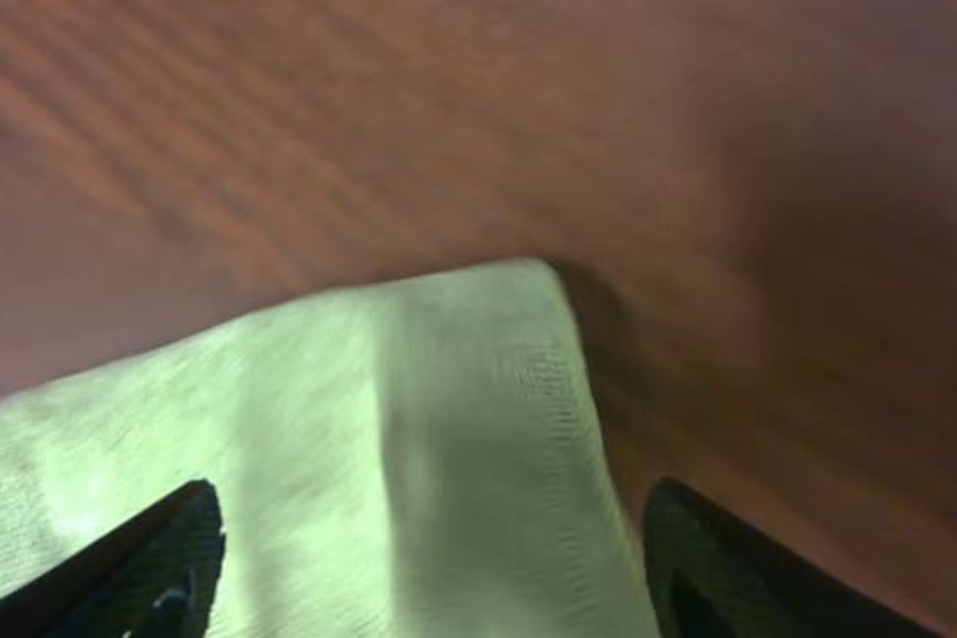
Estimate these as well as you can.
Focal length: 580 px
Does the ray from the fingers go within 1 centimetre of the cloth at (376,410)? True or false?
False
Forward gap along the approach axis between gripper tips and the cloth?
Around 7.5 centimetres
